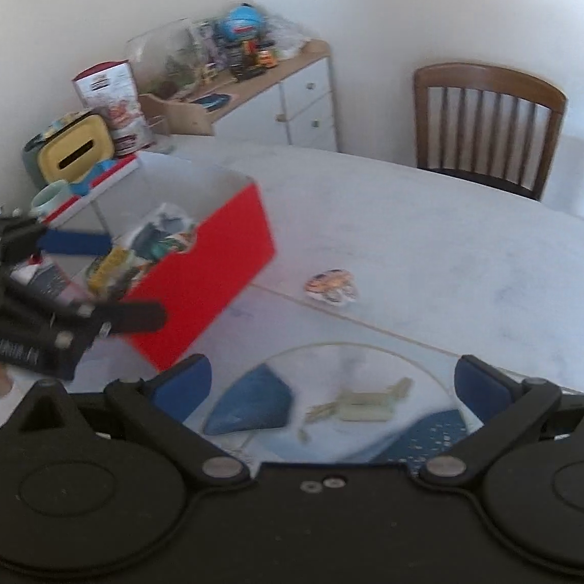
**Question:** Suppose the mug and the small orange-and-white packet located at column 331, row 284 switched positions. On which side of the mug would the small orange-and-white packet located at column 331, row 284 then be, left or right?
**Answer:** Left

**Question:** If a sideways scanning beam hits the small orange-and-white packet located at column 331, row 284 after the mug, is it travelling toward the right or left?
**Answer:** Right

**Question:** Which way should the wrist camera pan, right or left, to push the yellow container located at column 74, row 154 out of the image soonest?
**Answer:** Right

